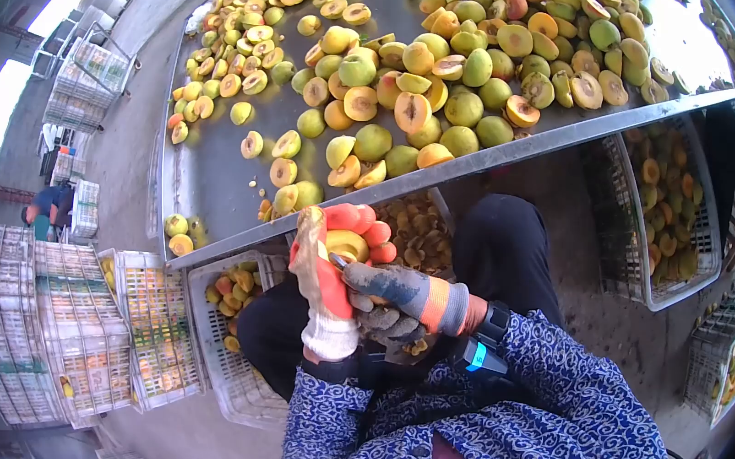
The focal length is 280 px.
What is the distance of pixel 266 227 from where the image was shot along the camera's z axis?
18.26 inches

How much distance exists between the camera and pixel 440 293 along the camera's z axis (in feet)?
0.93

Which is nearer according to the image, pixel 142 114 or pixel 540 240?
pixel 540 240

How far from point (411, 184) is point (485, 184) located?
467mm

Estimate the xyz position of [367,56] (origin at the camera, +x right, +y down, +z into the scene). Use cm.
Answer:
(0.3, -29.3, 41.5)

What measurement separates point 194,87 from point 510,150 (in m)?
0.79

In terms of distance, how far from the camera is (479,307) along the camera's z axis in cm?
28.6

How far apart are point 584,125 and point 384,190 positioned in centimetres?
32.7

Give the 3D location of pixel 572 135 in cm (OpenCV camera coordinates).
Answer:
(29.8, -13.3, 31.3)

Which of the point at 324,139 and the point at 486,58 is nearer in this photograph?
the point at 486,58

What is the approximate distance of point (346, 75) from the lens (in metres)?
0.42

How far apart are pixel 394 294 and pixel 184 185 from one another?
66.3cm

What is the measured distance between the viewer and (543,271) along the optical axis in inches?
11.42

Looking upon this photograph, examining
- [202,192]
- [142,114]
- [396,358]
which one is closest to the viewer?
[202,192]

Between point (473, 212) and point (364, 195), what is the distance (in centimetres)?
16.0

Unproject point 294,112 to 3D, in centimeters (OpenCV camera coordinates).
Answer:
(-14.9, -24.1, 53.2)

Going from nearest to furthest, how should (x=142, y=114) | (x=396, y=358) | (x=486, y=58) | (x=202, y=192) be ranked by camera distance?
(x=486, y=58)
(x=202, y=192)
(x=396, y=358)
(x=142, y=114)

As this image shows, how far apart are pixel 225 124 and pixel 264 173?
226 millimetres

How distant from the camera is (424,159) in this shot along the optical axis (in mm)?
382

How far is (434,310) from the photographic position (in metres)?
0.28

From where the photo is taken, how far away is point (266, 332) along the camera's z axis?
45.1 cm

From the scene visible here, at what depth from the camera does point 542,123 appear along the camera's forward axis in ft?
1.22

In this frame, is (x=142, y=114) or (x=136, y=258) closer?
(x=136, y=258)
